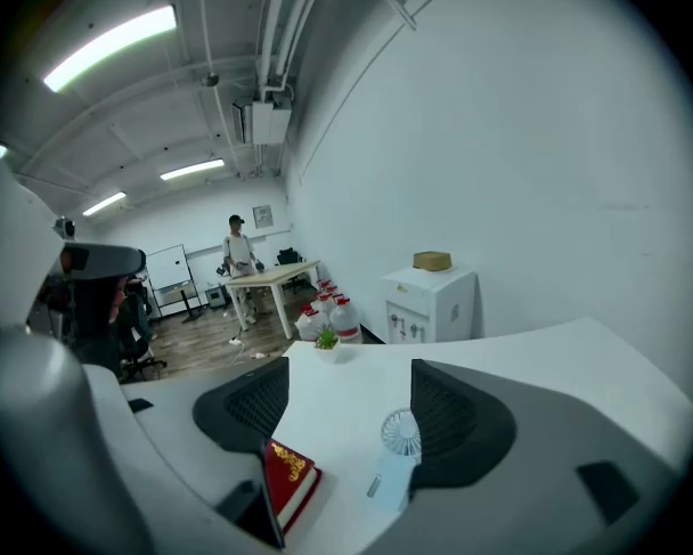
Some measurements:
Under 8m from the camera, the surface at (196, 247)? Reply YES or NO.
YES.

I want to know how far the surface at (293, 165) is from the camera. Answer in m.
2.828m.

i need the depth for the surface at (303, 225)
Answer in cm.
314.8cm.

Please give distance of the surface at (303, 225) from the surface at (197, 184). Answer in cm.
323.5cm.

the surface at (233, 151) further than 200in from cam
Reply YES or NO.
NO.

